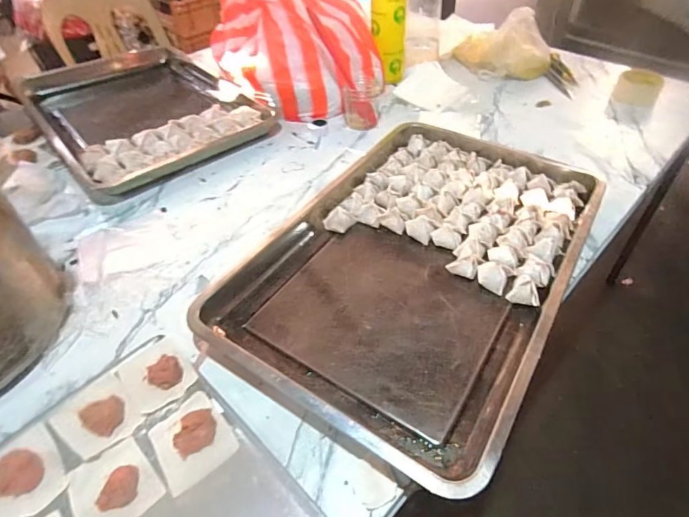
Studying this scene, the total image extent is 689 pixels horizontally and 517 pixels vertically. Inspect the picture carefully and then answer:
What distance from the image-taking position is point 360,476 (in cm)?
43.4

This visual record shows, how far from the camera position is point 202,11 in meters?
1.768

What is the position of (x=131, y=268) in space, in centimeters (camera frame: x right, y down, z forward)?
(-31.9, 1.3, 65.9)

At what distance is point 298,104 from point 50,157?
1.754ft

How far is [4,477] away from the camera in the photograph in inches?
17.92

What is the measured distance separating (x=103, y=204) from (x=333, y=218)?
1.383 feet

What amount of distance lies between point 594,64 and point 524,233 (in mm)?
791

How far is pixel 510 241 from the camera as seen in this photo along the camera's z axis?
2.033ft

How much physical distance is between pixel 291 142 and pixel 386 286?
1.498ft

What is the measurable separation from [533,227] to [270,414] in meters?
0.462

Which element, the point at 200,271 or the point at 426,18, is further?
the point at 426,18

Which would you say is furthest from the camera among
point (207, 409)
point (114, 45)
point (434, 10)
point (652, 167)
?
point (114, 45)

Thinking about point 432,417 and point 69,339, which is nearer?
point 432,417

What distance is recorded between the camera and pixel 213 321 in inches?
21.52

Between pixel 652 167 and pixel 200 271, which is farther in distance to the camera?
pixel 652 167

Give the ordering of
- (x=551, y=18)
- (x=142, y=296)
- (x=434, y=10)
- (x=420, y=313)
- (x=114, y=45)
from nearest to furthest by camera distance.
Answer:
(x=420, y=313) → (x=142, y=296) → (x=434, y=10) → (x=114, y=45) → (x=551, y=18)

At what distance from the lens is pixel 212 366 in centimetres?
54.0

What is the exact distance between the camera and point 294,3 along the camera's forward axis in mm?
898

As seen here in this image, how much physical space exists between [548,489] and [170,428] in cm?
91.4

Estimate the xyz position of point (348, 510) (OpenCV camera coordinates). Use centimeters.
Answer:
(0.5, 24.2, 41.6)

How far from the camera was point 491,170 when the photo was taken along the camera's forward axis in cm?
74.0

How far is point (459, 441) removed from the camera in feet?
1.474

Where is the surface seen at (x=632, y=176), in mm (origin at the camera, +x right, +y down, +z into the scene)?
(533, -152, 742)
